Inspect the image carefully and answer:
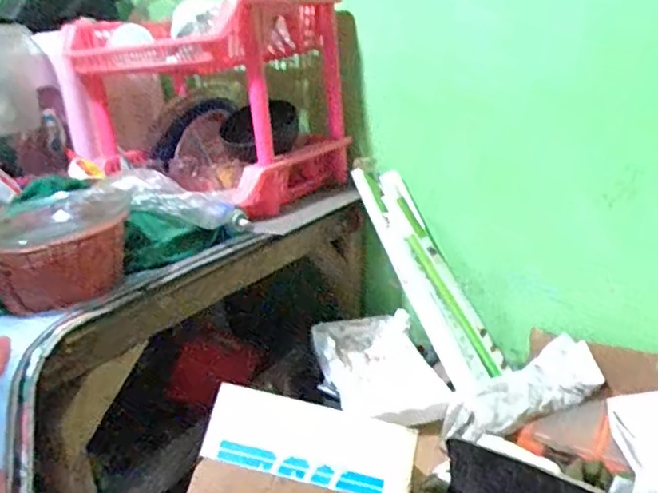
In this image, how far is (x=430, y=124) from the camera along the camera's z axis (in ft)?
3.38

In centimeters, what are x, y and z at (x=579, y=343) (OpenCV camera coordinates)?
(43.0, 16.8, 98.2)

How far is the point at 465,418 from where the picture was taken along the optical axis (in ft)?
3.11

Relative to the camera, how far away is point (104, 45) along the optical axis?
3.501 ft

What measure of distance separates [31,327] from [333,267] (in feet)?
1.87

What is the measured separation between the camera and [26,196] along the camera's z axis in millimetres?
803

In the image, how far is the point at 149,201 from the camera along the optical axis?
2.684 ft

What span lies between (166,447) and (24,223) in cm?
42.1

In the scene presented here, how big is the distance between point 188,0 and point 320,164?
0.38 metres

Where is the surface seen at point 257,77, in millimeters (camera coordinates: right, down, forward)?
(-116, -274, 919)

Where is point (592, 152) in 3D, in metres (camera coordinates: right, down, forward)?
(0.440, -0.158, 0.950)

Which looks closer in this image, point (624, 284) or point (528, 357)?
point (624, 284)

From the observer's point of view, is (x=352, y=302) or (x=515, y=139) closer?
(x=515, y=139)

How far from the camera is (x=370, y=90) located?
1094 millimetres

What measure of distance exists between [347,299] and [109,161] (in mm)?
556

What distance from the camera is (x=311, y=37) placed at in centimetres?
104.8

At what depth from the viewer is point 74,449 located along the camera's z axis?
704 millimetres

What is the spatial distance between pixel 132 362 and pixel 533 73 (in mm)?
772

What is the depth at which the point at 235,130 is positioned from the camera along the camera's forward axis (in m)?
1.06

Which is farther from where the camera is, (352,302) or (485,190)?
(352,302)

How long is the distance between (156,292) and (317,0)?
590 mm
